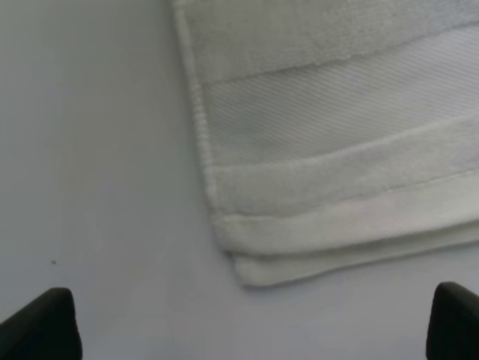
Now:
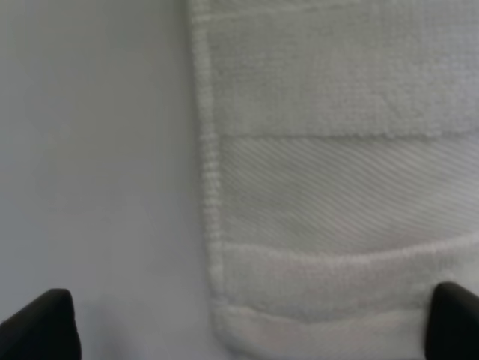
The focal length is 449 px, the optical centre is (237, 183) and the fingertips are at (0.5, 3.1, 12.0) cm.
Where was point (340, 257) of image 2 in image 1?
[297, 161]
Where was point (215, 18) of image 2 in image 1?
[189, 1]
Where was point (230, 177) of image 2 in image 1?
[213, 114]
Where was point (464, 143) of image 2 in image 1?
[368, 63]
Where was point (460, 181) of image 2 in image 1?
[372, 92]
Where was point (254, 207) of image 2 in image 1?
[233, 134]
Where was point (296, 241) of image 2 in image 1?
[265, 154]
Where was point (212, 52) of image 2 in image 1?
[190, 26]
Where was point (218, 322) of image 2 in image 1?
[217, 231]
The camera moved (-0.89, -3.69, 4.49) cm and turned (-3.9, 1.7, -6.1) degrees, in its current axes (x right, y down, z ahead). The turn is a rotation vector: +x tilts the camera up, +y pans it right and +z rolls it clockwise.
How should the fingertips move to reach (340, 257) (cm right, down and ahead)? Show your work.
Same point in image 1: (297, 161)
Lens distortion: small
With the camera's turn undone = (297, 161) rotated by (3.9, -1.7, 6.1) degrees = (287, 136)
Disparity in y = 136 - 257 = -121 px
Pixels from centre = 136 - 183 = -47 px
Depth = (focal length * move down - pixels from centre * move ahead) / disparity = (449 * (-3.69) - (-47) * 4.49) / (-121) = (-1656.81 - (-211.03)) / (-121) = -1445.78 / (-121) = 11.9 cm
Right of the camera = (x - centre x) * depth / focal length = (340 - 237) * 11.9 / 449 = 2.7 cm
Down from the camera = (y - centre y) * depth / focal length = (257 - 183) * 11.9 / 449 = 2.0 cm
From the fingertips = (right, down, depth) - fingertips = (2.7, 2.0, 11.9) - (0.5, 3.1, 12.0) = (2.2, -1.1, -0.1) cm
Between the fingers? maybe
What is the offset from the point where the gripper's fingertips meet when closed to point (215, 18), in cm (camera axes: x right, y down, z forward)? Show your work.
Same point in image 1: (189, 1)
Lens distortion: small
With the camera's turn undone = (189, 1) rotated by (3.9, -1.7, 6.1) degrees = (196, -41)
Disparity in y = -41 - 18 = -59 px
Pixels from centre = -41 - 183 = -224 px
Depth = (focal length * move down - pixels from centre * move ahead) / disparity = (449 * (-3.69) - (-224) * 4.49) / (-59) = (-1656.81 - (-1005.76)) / (-59) = -651.05 / (-59) = 11.0 cm
Right of the camera = (x - centre x) * depth / focal length = (215 - 237) * 11.0 / 449 = -0.5 cm
Down from the camera = (y - centre y) * depth / focal length = (18 - 183) * 11.0 / 449 = -4.0 cm
From the fingertips = (right, down, depth) - fingertips = (-0.5, -4.0, 11.0) - (0.5, 3.1, 12.0) = (-1.0, -7.1, -1.0) cm
Between the fingers? no
